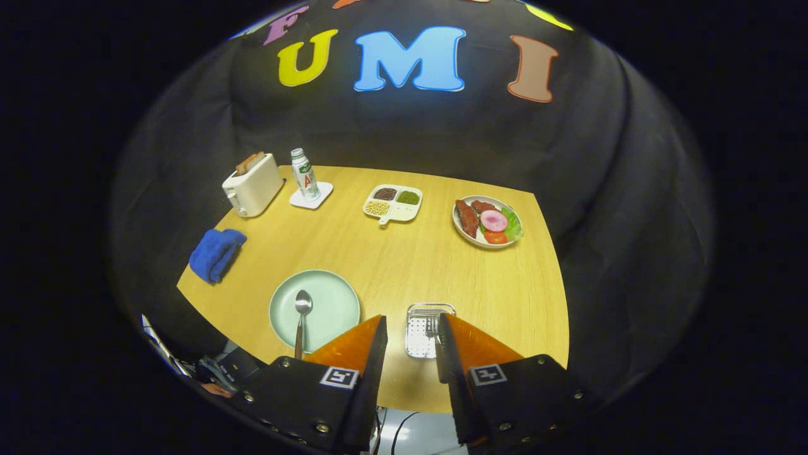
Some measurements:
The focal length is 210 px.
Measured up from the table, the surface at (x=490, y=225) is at 2.9 centimetres.
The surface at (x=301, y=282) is 1.7 centimetres above the table.
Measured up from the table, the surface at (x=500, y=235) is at 2.5 centimetres.
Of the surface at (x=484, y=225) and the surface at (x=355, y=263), the surface at (x=355, y=263) is lower.
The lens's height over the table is 39.1 centimetres.
